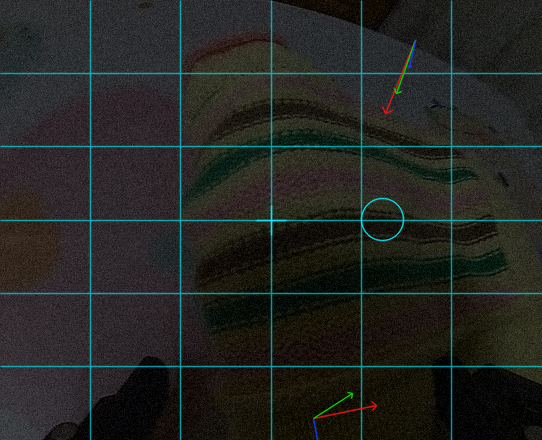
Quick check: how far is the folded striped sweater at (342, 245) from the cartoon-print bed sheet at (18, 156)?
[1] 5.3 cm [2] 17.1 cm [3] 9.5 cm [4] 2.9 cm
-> [2] 17.1 cm
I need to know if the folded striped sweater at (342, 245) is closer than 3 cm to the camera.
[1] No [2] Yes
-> [1] No
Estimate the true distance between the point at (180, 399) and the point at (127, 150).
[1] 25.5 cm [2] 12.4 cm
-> [2] 12.4 cm
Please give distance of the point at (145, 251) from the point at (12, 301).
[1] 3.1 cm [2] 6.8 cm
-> [2] 6.8 cm
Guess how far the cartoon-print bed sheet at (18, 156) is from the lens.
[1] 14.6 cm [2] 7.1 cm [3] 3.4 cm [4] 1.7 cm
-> [1] 14.6 cm
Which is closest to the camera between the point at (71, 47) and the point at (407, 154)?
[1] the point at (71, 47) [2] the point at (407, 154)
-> [2] the point at (407, 154)
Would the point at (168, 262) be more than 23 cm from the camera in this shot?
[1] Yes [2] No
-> [2] No
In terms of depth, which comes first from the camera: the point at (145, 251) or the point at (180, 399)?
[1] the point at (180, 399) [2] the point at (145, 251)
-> [1] the point at (180, 399)
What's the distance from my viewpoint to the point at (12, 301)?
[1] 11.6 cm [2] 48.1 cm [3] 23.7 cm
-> [1] 11.6 cm
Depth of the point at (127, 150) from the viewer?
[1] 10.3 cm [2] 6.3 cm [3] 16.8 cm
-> [3] 16.8 cm
